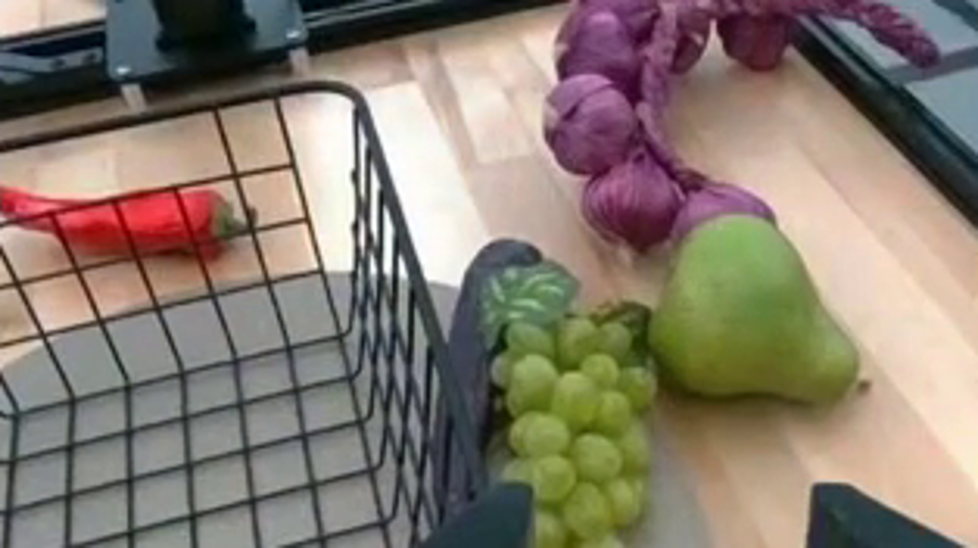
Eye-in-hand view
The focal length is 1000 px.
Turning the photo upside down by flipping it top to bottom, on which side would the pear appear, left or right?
right

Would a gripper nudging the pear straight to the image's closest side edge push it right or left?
right

